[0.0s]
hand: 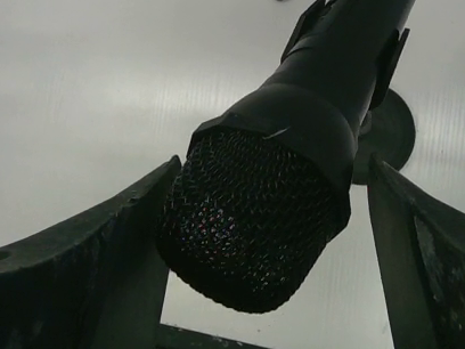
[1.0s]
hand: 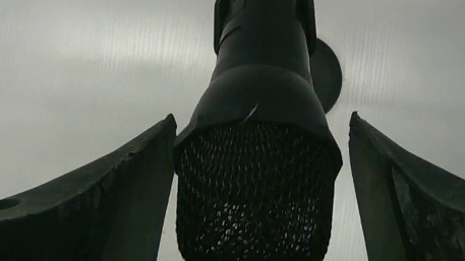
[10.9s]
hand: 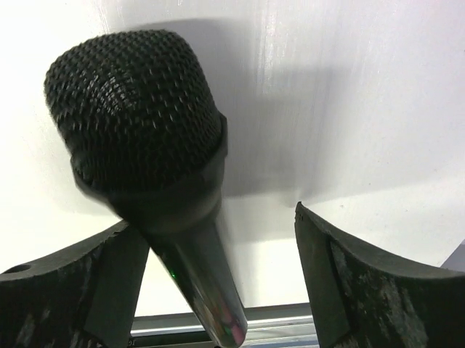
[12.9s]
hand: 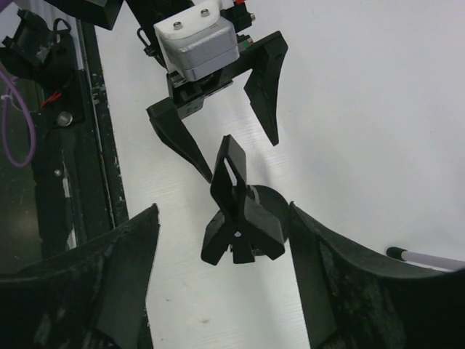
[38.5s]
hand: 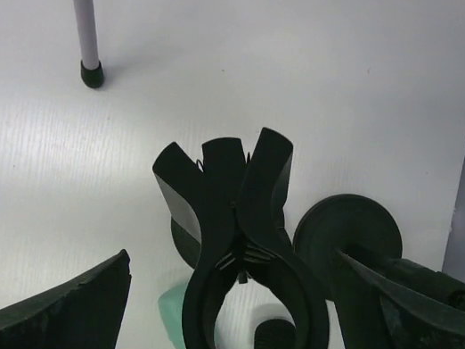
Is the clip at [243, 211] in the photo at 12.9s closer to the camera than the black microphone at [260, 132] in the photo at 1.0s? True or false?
False.
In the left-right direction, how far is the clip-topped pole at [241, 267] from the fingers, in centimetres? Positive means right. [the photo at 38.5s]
0.5
